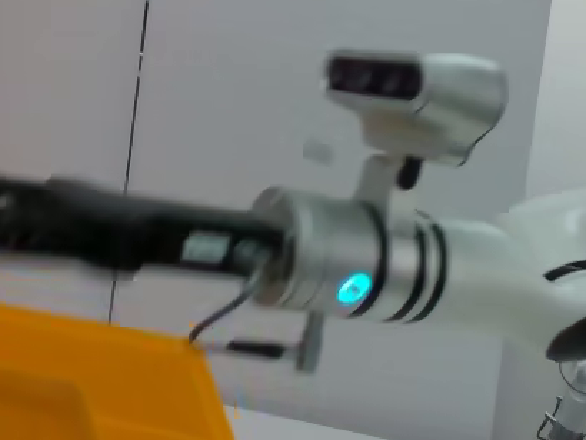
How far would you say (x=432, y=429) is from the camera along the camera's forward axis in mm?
844

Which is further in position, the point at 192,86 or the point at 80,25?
the point at 192,86

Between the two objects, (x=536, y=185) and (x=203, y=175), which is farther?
(x=536, y=185)

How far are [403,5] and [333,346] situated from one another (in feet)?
1.122

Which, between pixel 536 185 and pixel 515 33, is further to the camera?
pixel 536 185

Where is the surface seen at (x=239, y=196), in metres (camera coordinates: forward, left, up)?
(0.882, 0.054, 0.024)

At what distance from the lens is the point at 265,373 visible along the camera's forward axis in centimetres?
87.9

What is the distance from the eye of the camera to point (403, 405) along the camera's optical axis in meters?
0.850

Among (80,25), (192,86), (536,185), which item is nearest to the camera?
(80,25)

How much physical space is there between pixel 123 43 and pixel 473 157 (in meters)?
0.359

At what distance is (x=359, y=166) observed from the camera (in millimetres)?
857

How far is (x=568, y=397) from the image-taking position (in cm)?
196.7

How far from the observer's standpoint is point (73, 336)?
22.98 inches

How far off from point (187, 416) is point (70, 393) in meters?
0.136

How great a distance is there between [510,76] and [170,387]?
1.507 ft

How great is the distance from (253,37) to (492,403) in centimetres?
42.8

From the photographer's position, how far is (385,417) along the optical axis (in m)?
0.853

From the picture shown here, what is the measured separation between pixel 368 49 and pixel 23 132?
33.5 cm

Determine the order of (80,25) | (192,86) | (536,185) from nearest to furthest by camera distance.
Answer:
(80,25) → (192,86) → (536,185)

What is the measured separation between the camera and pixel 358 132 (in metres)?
0.856

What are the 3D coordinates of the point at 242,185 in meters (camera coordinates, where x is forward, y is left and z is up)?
(0.881, 0.051, 0.036)

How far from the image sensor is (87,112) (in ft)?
2.664

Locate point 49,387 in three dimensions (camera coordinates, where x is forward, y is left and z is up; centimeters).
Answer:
(43.7, 12.0, -8.3)
